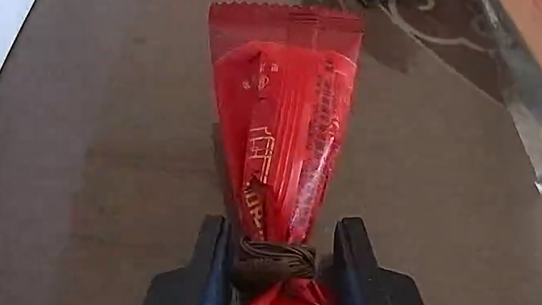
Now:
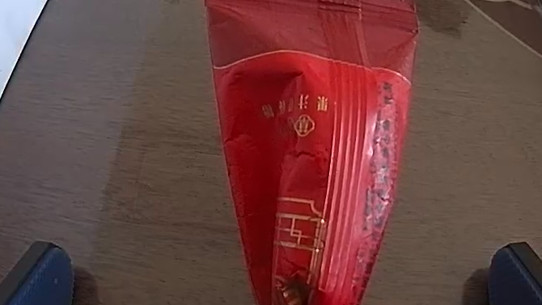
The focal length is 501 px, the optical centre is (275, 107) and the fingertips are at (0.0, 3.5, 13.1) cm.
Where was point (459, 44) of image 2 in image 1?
[413, 86]
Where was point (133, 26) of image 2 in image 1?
[100, 64]
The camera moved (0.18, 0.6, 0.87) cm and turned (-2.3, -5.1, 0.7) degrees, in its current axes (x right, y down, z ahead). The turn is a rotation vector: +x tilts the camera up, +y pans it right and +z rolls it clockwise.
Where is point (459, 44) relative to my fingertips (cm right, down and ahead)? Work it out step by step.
Same point in image 1: (413, 86)
Lens distortion: too large to triangulate
Depth: about 15.8 cm
Right of the camera: about 6.1 cm
Down from the camera: about -2.1 cm
From the fingertips = (right, down, depth) - fingertips = (6.1, -2.1, 15.8) - (0.0, 3.5, 13.1) = (6.1, -5.6, 2.7) cm
Between the fingers? no
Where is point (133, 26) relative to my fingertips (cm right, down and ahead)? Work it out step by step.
Same point in image 1: (100, 64)
Lens distortion: small
Without the rotation = (100, 64) rotated by (2.3, 5.1, -0.7) degrees = (147, 47)
Disparity in y = 47 - 26 = 21 px
Pixels from centre = 47 - 107 = -60 px
Depth = (focal length * move down - pixels from centre * move ahead) / disparity = (501 * 0.6 - (-60) * 0.87) / 21 = (300.6 - (-52.2)) / 21 = 352.8 / 21 = 16.8 cm
Right of the camera: about -4.9 cm
Down from the camera: about -2.8 cm
From the fingertips = (right, down, depth) - fingertips = (-4.9, -2.8, 16.8) - (0.0, 3.5, 13.1) = (-4.9, -6.3, 3.7) cm
Between the fingers? no
